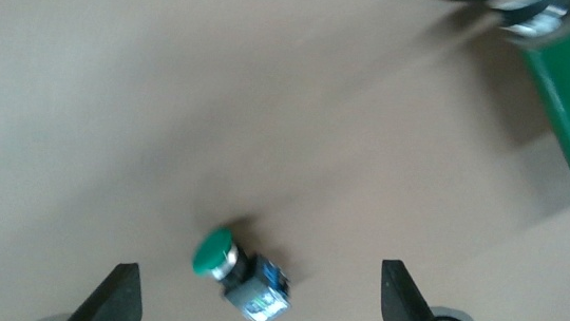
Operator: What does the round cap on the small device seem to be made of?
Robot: It seems to be made of plastic.
Operator: For my lab report, what is the width of the green-capped button at 242,274? A rough figure will do.
Robot: 4 cm.
Operator: How far off is the green-capped button at 242,274 from whoever took this picture? A rough figure will do.
Robot: 31 cm.
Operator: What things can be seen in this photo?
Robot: A small green-topped device, part of a green object, and dark gripper fingers
Operator: Next: overall length of the green-capped button at 242,274. A rough figure will do.
Robot: 8 cm.
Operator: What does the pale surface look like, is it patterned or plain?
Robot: It looks plain and smooth, with soft shadows across it.
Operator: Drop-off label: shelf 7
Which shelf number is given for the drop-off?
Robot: Shelf 7
